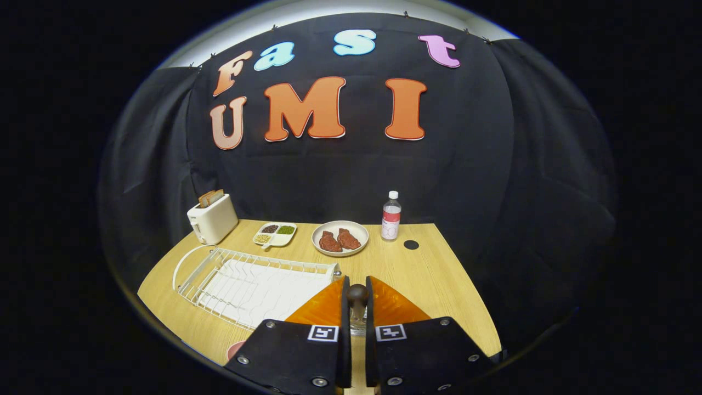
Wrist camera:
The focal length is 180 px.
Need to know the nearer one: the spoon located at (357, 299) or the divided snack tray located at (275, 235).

spoon

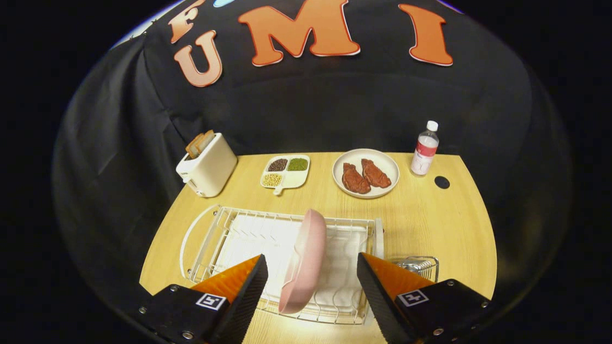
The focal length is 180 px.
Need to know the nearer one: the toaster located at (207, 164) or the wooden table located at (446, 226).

wooden table

